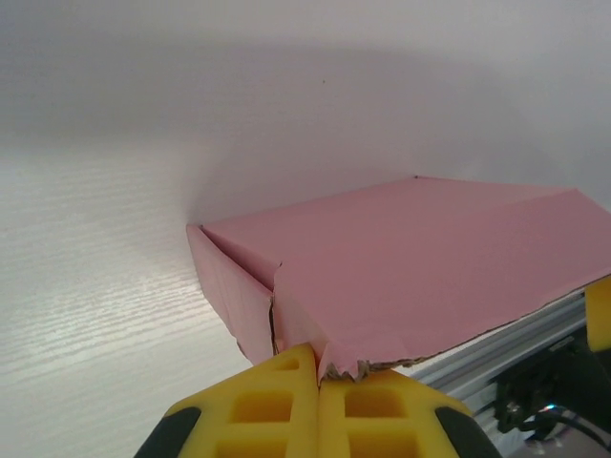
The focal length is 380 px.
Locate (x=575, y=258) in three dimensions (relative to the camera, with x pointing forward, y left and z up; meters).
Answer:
(0.116, -0.086, -0.009)

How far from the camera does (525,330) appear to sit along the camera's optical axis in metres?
0.36

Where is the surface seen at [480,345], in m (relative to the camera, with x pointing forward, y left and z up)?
(0.334, -0.160, -0.105)

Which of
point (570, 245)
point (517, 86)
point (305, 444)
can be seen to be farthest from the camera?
point (517, 86)

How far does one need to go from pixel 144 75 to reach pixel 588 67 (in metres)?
0.35

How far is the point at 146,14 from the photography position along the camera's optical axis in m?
0.15

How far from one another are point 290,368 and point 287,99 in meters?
0.15

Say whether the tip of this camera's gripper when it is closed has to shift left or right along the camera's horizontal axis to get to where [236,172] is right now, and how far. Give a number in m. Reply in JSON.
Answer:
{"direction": "left", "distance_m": 0.035}

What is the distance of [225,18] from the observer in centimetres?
16.8

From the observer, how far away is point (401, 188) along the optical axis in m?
0.21

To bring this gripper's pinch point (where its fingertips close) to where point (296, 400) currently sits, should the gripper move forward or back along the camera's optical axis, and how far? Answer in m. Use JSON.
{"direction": "back", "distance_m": 0.026}

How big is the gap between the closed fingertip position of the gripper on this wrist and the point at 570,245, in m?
0.10

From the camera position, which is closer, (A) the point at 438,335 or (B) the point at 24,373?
(A) the point at 438,335

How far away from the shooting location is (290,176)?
20.3 cm

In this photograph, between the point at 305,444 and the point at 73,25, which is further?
the point at 73,25

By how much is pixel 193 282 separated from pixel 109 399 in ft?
0.23

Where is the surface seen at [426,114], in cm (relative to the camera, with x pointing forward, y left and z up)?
(23.8, -7.9, 7.3)

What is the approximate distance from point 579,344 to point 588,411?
0.06 meters

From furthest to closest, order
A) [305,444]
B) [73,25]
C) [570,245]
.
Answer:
[73,25] → [570,245] → [305,444]

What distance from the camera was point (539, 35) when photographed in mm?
271

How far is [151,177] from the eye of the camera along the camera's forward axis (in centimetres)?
16.9

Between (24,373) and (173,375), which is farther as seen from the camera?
(173,375)

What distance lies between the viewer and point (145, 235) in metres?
0.17

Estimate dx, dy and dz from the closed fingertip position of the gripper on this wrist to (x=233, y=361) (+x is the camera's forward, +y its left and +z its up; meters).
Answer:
(0.120, 0.041, -0.041)

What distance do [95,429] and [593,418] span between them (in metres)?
0.42

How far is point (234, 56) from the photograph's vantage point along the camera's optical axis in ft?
0.57

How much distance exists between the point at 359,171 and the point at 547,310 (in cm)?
28.3
